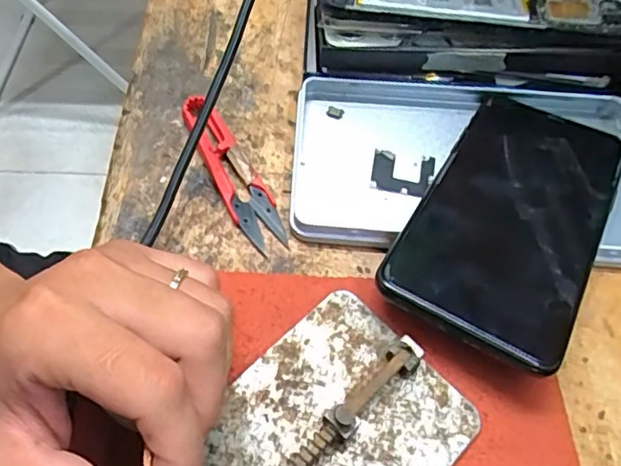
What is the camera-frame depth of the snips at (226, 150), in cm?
30.1
